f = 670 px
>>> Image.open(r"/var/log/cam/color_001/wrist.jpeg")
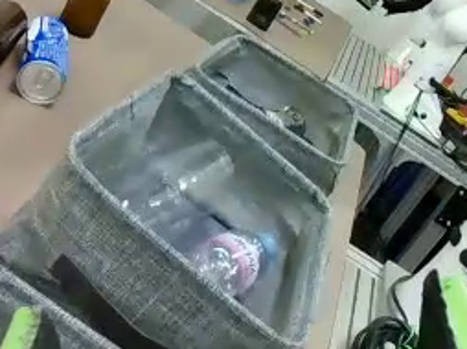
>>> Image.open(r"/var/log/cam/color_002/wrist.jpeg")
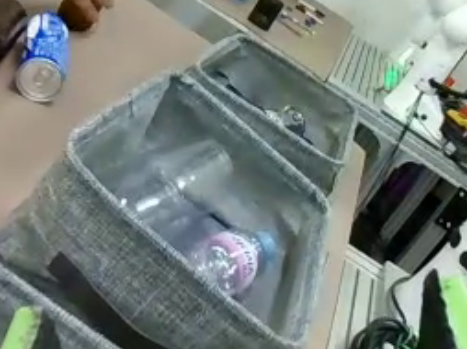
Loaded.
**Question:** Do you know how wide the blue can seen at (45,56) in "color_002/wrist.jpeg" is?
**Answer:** 52 millimetres

